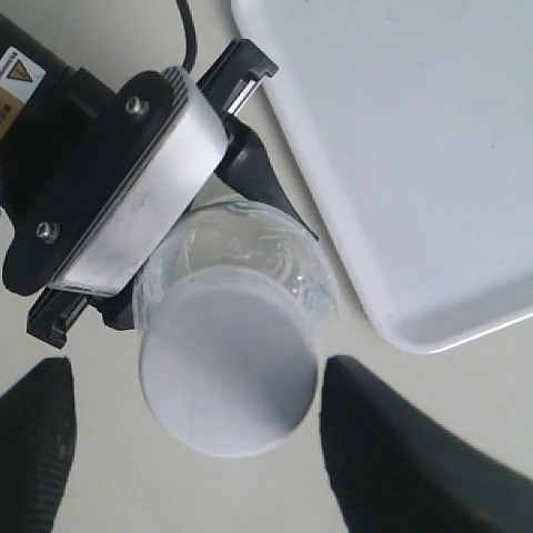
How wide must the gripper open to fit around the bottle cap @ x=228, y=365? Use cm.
3.7
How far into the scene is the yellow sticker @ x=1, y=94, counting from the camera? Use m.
0.196
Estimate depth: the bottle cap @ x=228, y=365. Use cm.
11.6
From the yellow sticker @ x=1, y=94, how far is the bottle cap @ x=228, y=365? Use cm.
13.6
